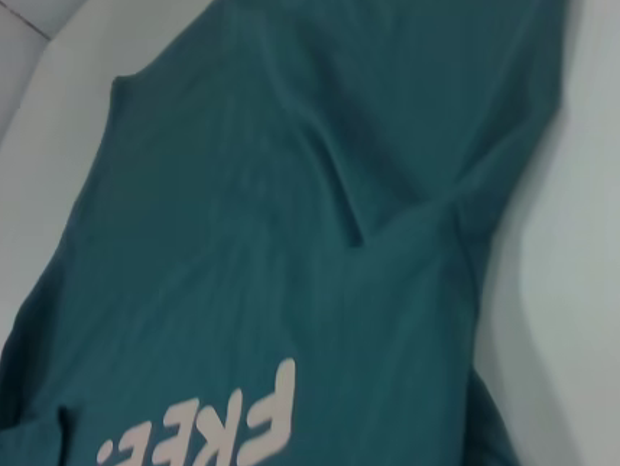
> Which of the shirt at column 312, row 213 and point column 93, row 29 is the camera farther from?
point column 93, row 29
> What is the depth value of point column 539, row 209? In cm, please.
33.7 cm
> At what distance from the camera does point column 525, row 94 appear? In cm, please.
37.8 cm
> Give an estimate of the distance between the shirt at column 312, row 213 and point column 311, row 109. In cm, please.
6.9 cm
> how much deeper in the frame is point column 84, row 135 than point column 311, row 109
In cm, please.
44.5 cm
> How far is point column 554, row 187 from where the picture was taken? In cm, please.
33.7 cm
